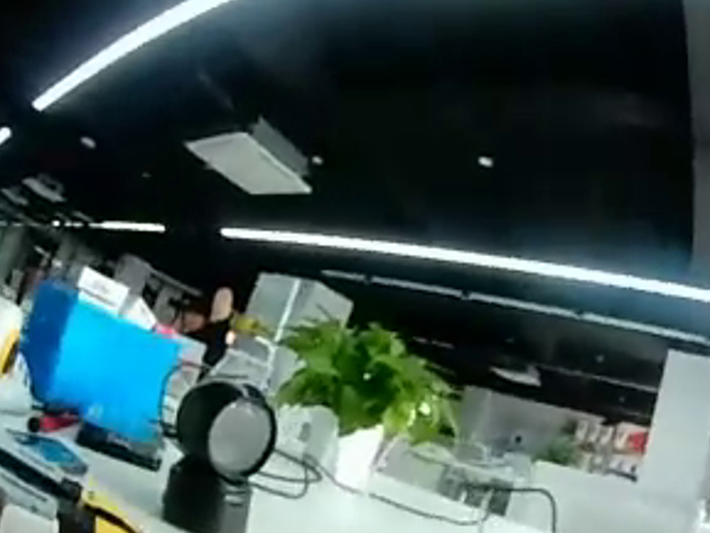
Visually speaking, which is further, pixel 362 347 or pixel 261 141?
pixel 261 141

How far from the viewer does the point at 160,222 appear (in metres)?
6.068

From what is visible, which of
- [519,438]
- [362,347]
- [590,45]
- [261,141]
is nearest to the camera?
[362,347]

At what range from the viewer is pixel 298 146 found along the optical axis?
161.39 inches

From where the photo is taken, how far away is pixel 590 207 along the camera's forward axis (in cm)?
330.1

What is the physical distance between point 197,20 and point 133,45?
50.0 cm

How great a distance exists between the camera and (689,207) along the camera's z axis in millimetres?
2831

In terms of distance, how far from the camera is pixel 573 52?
231.2 centimetres

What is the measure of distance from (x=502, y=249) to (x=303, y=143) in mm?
1882

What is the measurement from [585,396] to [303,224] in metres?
3.367

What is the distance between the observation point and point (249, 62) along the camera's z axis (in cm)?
337.9

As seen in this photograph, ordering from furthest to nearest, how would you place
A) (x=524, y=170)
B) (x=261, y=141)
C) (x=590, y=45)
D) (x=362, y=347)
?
(x=261, y=141), (x=524, y=170), (x=590, y=45), (x=362, y=347)

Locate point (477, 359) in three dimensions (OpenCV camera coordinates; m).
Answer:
(1.288, 0.984, 5.308)

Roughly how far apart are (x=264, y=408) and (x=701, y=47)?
235.2 cm

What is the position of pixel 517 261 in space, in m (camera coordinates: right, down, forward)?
(1.296, -0.051, 4.048)

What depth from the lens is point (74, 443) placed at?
0.504m

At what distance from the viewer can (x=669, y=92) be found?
2189 mm

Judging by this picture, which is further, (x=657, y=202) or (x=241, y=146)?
(x=241, y=146)

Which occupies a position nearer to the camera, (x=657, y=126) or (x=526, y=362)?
(x=657, y=126)

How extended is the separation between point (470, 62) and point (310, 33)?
3.243 ft

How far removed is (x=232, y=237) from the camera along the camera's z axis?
18.811ft

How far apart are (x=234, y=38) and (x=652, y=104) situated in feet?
8.526

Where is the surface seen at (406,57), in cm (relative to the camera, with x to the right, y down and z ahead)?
(23.5, -121.6, 285.5)
